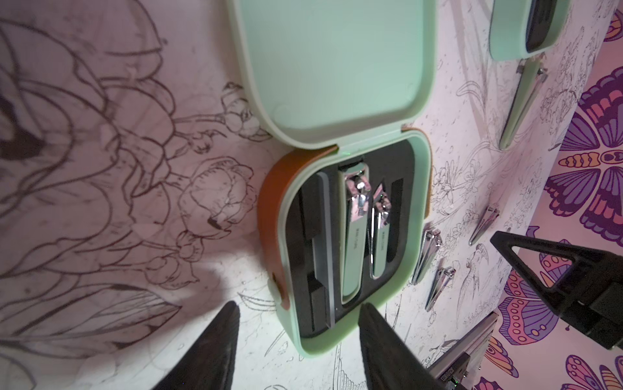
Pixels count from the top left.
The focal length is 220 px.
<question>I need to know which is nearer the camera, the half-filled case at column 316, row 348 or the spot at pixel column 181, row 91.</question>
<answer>the spot at pixel column 181, row 91</answer>
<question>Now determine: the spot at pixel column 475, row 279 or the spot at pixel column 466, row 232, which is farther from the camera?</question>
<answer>the spot at pixel column 475, row 279</answer>
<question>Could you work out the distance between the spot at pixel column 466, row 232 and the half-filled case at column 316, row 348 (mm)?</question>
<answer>about 240 mm</answer>
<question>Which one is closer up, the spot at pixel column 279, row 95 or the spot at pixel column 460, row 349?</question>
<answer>the spot at pixel column 279, row 95</answer>
